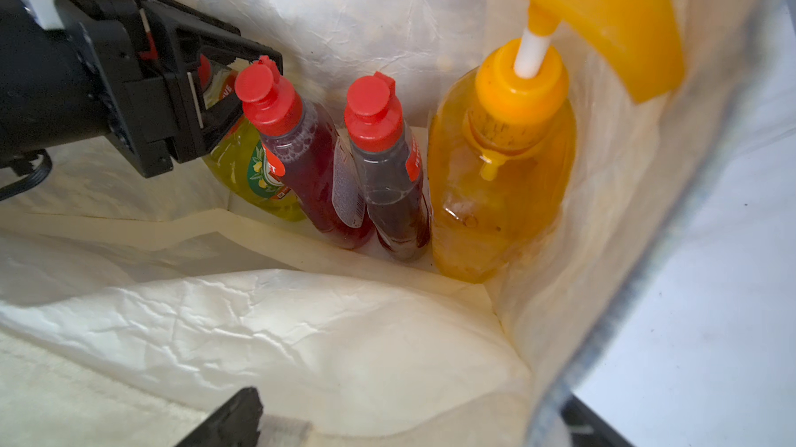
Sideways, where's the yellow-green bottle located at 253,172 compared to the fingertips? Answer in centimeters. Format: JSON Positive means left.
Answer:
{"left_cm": 13.0}
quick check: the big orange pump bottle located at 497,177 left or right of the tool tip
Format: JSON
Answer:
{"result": "right"}
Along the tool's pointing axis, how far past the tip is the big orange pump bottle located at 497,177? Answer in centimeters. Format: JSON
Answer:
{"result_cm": 7.7}
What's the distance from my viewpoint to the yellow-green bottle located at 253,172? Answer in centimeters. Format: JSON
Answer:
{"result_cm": 25.7}
